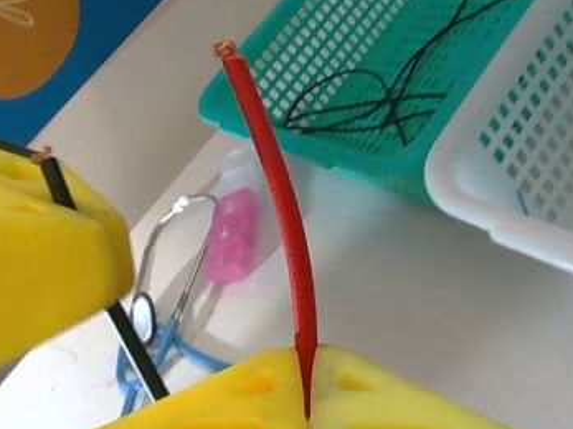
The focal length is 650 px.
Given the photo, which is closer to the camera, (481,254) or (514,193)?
(514,193)

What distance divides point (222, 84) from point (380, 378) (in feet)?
1.61

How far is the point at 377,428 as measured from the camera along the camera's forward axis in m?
0.07

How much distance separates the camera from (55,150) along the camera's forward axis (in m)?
0.69

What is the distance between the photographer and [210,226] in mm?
617

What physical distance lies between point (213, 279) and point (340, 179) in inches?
5.36

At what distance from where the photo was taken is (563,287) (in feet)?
1.23

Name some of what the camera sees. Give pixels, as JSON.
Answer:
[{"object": "thin red cable", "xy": [289, 235]}]

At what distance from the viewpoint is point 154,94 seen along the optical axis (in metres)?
0.73

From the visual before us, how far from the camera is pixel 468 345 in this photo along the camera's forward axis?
0.39m

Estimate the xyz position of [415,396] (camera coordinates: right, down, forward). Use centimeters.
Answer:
(1.5, 2.1, 7.8)

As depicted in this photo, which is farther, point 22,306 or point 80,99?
point 80,99

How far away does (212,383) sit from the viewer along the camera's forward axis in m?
0.08

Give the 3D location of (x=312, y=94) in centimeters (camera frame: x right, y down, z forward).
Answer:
(2.5, -11.1, 59.5)

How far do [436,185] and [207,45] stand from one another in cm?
48.1

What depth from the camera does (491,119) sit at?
13.89 inches

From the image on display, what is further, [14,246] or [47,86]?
[47,86]

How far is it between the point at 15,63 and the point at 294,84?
0.936ft
